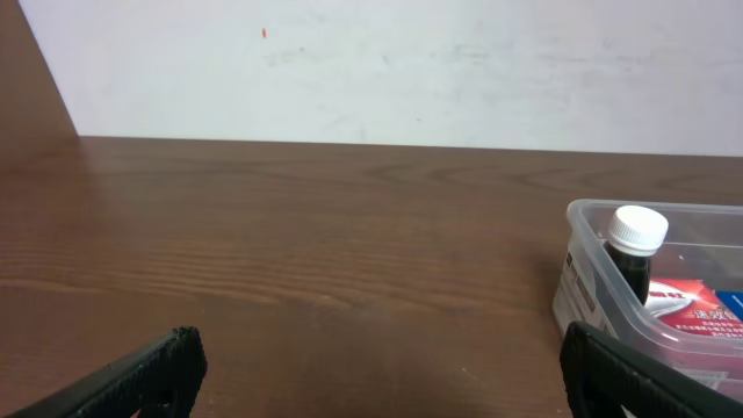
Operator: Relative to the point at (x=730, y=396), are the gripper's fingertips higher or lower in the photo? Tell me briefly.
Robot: The gripper's fingertips are higher in the photo.
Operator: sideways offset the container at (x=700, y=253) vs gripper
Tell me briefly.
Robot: 25.9 centimeters right, more or less.
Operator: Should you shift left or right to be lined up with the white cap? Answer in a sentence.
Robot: I'm going with right.
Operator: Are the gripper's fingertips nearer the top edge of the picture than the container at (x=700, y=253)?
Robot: No.
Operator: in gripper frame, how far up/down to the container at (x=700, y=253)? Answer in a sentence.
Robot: Go 8.9 centimeters down.
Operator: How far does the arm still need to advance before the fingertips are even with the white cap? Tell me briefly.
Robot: 13.0 centimeters forward.
